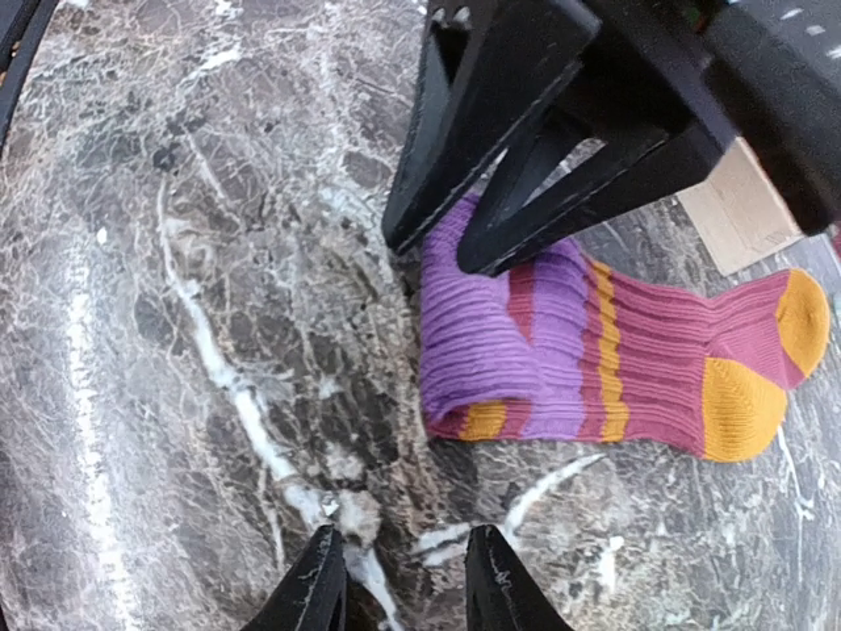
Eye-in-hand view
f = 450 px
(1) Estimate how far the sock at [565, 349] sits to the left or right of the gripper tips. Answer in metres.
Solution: right: 0.048 m
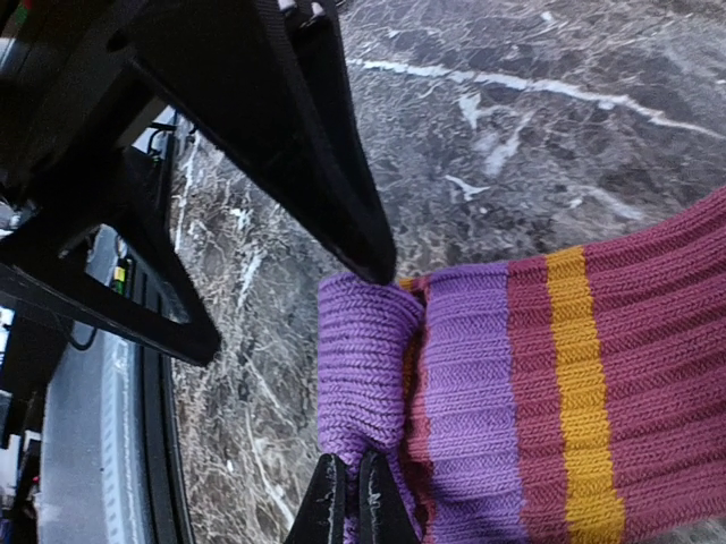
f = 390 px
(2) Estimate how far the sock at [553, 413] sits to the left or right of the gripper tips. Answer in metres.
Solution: right: 0.045 m
